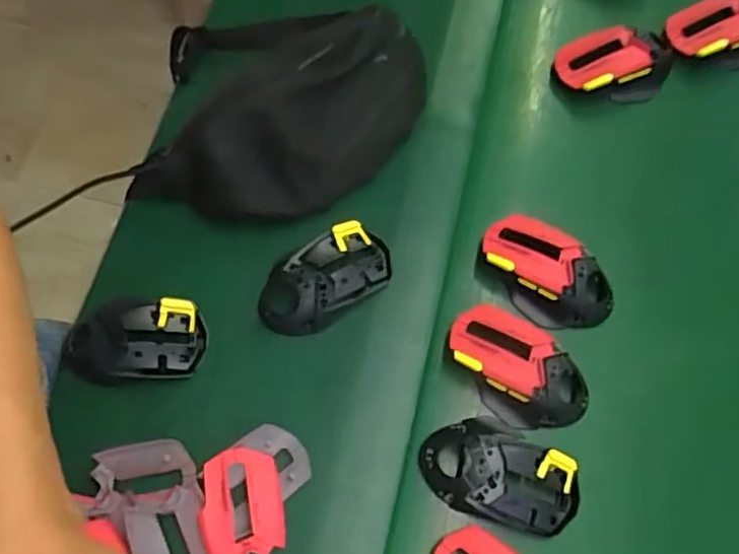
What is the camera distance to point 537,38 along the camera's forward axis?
26.52 inches

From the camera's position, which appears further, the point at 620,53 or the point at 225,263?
the point at 620,53

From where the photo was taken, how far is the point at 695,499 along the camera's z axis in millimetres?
546

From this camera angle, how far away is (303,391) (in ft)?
1.79

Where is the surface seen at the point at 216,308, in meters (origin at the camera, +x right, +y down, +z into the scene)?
(-0.129, 0.027, 0.559)

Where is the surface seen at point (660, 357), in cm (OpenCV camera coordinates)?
(25.1, 7.0, 59.6)

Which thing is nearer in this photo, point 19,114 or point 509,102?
point 509,102

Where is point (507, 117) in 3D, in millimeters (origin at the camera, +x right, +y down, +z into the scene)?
(131, -153, 650)

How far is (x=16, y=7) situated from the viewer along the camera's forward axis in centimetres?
149.3

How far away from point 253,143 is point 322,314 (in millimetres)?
154

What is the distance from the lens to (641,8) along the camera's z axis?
2.264 feet

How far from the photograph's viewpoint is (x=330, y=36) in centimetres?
65.3

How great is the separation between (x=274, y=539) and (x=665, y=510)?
307mm

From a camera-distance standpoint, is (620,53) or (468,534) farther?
(620,53)

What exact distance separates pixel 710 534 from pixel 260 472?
353 mm

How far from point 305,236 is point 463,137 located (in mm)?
185

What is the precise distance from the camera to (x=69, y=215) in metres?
1.33

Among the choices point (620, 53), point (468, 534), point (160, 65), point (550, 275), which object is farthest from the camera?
point (160, 65)

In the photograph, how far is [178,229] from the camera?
0.59 metres

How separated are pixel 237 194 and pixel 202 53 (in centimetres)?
19.6

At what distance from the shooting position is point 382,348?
0.56 meters

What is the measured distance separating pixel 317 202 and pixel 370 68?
5.30 inches

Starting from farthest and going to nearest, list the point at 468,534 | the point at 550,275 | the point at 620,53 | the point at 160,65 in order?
the point at 160,65
the point at 620,53
the point at 550,275
the point at 468,534
